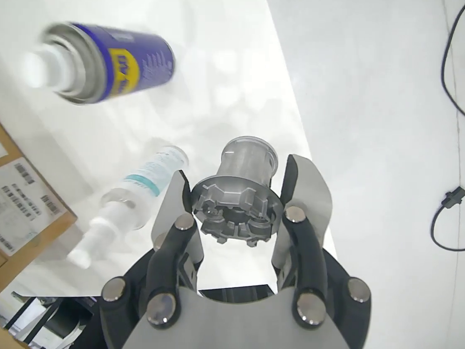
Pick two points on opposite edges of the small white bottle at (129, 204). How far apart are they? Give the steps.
Actual size ≈ 13.1 cm
Edges: (67, 257), (186, 157)
Size in the image = √((186 - 67)² + (257 - 157)²) = 155 px
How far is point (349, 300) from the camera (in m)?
0.064
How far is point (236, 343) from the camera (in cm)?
5.1
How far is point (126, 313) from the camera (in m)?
0.062
